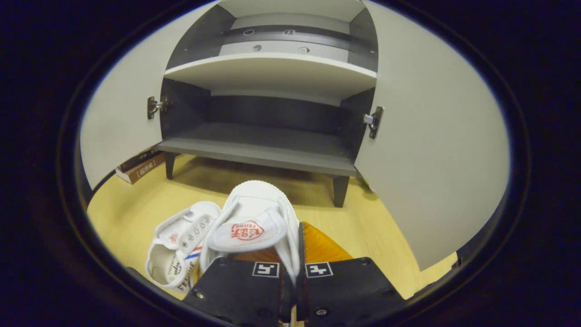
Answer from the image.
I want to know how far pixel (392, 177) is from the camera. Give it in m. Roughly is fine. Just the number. 0.15
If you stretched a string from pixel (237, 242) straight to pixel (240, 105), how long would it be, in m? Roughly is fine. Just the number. 0.49
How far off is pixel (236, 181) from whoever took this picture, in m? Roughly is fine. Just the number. 0.35
